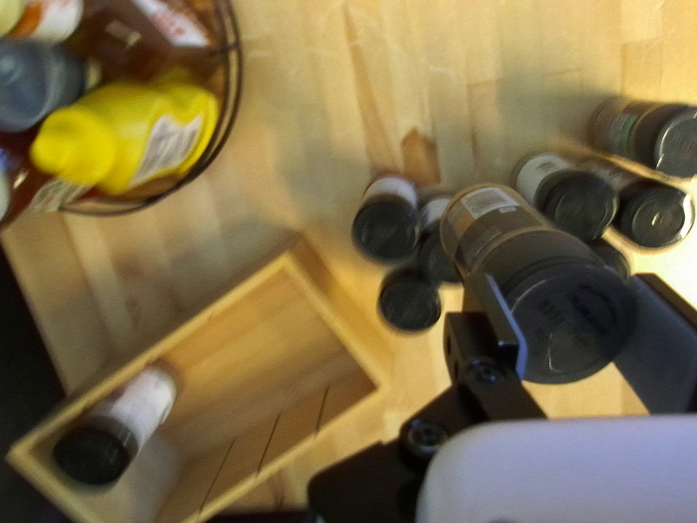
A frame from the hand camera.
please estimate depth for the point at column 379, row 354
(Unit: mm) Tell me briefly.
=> About 441 millimeters.
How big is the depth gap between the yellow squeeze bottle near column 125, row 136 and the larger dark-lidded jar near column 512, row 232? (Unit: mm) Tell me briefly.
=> Looks like 110 millimeters.
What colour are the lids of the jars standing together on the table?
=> Black
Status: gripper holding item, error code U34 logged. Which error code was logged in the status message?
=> The error code logged was U34.
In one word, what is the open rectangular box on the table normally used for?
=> Storage
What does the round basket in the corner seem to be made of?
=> It seems to be made of metal wire.
